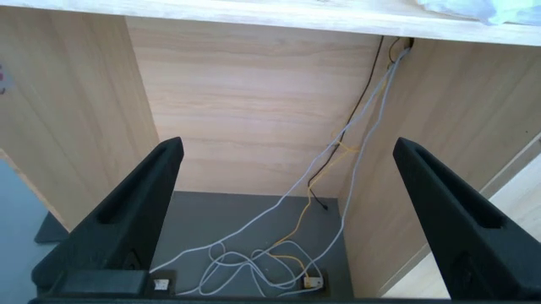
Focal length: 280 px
**How far from the camera would you say pixel (212, 65) is in centimetres? No need to be exact. Leave out the unit.**
83

**What's the camera depth reading for pixel (122, 95) in centimetres? No need to be exact. Leave out the unit.**
75

**Need to know the nearer one: pixel (524, 154) or pixel (264, 268).**
pixel (524, 154)

**Camera distance of pixel (206, 154) in centimetres? No need to be exact. Leave out the unit.**
108

**depth of pixel (56, 201)
Use centimetres. No need to be exact. Leave out the unit.**
55

